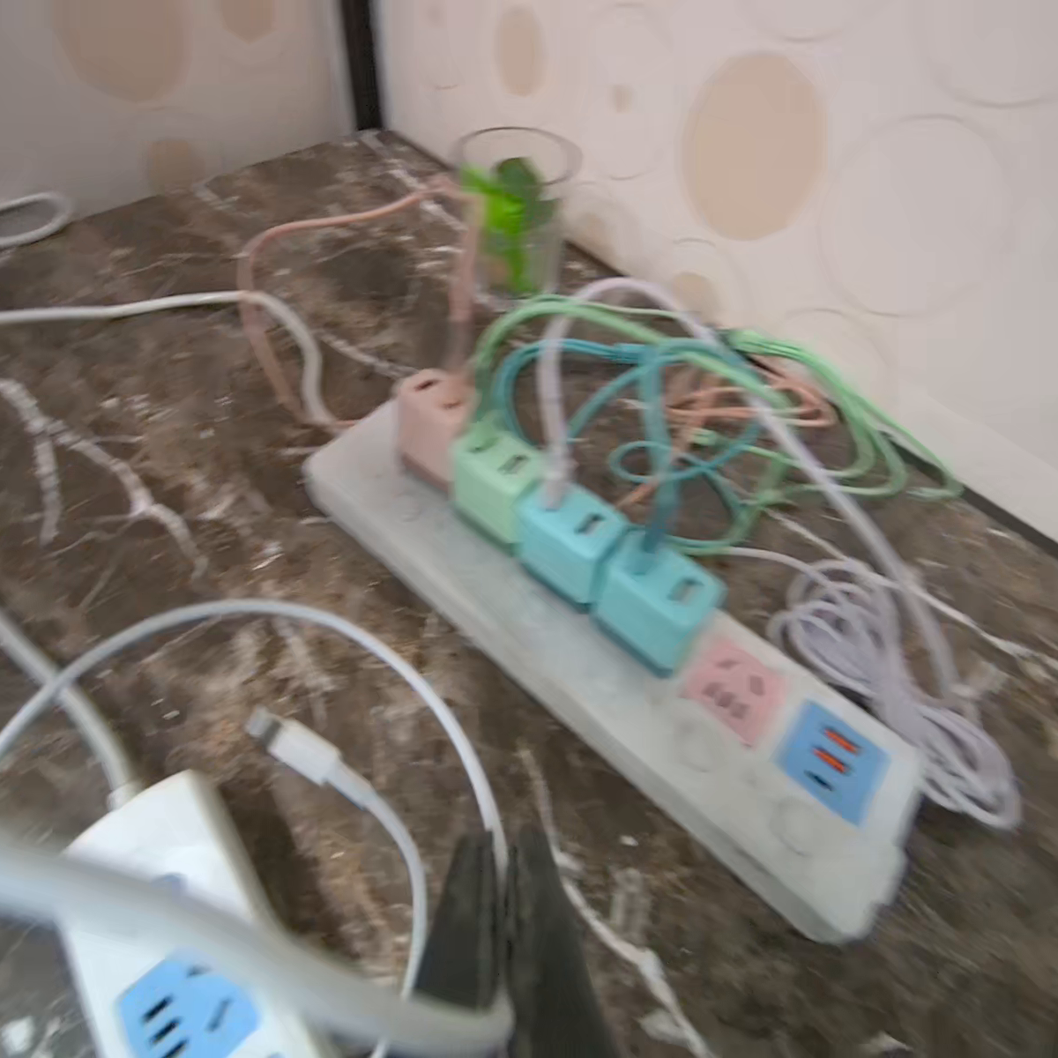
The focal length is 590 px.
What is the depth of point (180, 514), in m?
0.32
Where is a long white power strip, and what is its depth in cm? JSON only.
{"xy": [741, 743], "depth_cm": 23.5}
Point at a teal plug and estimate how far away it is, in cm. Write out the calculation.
Pixel: (659, 592)
Endpoints: (604, 570), (697, 632)
Size in the image = sqrt((697 - 604)^2 + (632 - 570)^2) = 112 px
Real size ≈ 3.9 cm
Depth = focal length * real size / size in the image = 590 * 3.9 / 112 = 20.5 cm
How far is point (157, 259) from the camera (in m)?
0.46
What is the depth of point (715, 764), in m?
0.23
